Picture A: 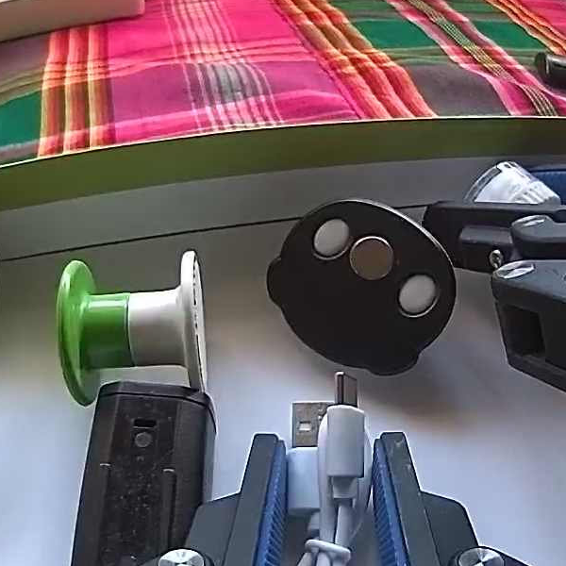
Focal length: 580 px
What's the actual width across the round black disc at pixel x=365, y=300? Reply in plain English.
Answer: Close to 46 millimeters.
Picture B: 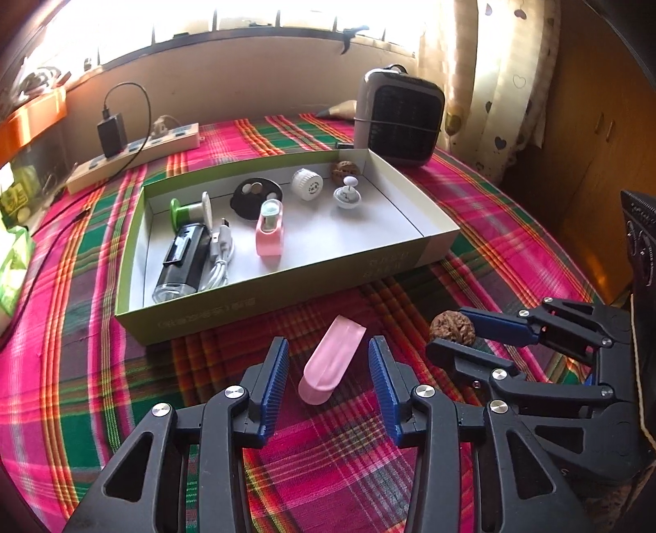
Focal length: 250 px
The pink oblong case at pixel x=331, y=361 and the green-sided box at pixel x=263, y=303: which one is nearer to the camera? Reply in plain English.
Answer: The nearer one is the pink oblong case.
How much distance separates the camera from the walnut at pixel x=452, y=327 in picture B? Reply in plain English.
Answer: Around 131 millimeters.
